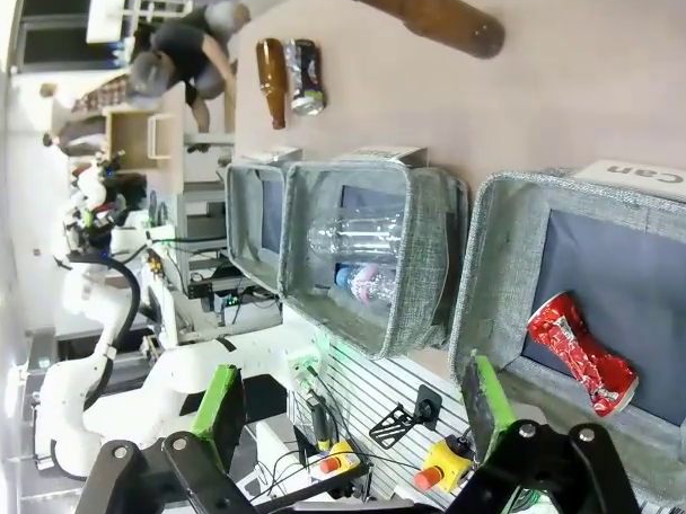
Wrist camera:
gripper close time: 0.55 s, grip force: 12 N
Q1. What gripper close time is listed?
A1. The listed gripper close time is 0.55 s.

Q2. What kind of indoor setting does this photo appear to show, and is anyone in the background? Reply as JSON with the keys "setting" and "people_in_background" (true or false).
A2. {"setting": "robotics lab or workshop", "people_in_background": true}

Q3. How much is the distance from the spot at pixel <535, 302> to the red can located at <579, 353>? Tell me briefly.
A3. approx 8.7 cm

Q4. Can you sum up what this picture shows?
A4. A gripper with green-tipped fingers is near fabric bins holding a crushed can and clear plastic bottles, with more bottles and a can on the table and robot arms and people in the background.

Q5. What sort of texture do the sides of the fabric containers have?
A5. They have a woven, mottled grey texture.

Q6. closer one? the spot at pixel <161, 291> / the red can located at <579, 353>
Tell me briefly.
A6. The red can located at <579, 353>, it seems.

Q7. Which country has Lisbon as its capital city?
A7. Lisbon is the capital of Portugal.

